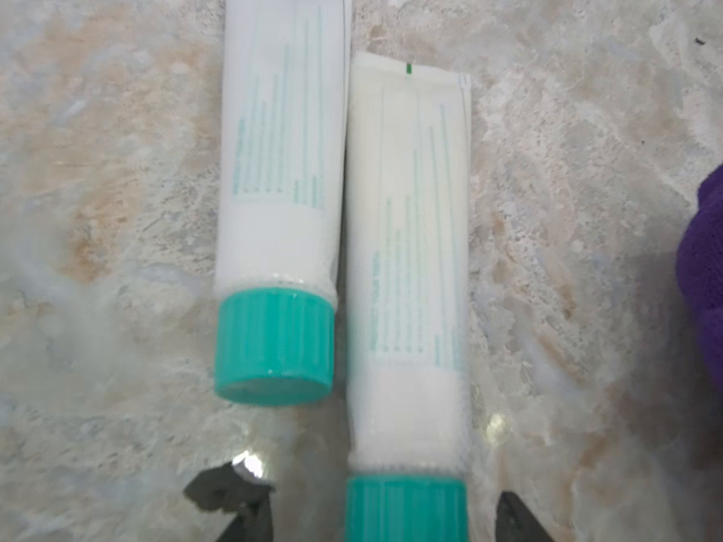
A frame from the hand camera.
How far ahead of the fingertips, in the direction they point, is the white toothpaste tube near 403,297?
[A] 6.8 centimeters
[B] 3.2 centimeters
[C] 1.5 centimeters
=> B
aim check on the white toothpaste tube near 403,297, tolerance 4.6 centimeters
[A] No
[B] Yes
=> B
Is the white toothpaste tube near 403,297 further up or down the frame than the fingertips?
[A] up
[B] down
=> A
